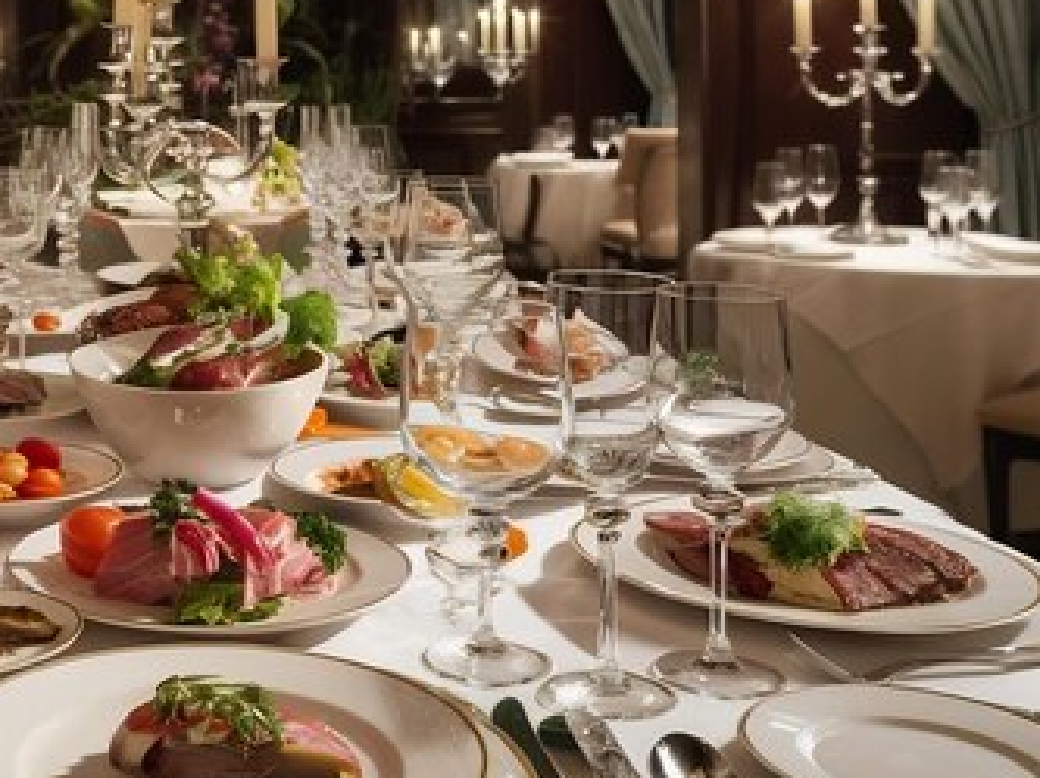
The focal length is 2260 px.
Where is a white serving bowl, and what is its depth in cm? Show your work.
Pixel: (192, 417)
Edges: (82, 398), (295, 435)
Span in pixels = √((295 − 82)² + (435 − 398)²) = 216 px
Real span ≈ 15.0 cm
Distance from the camera = focal length × real span ÷ span in pixels = 2260 × 15.0 ÷ 216 = 156.9 cm
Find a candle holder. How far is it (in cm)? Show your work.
Pixel: (863, 101)
Edges: (866, 26), (866, 242)
Span in pixels = 242 − 26 = 216 px
Real span ≈ 39.4 cm
Distance from the camera = focal length × real span ÷ span in pixels = 2260 × 39.4 ÷ 216 = 412.2 cm
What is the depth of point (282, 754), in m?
1.078
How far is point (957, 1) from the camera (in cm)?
550.3
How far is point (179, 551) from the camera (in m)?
1.311
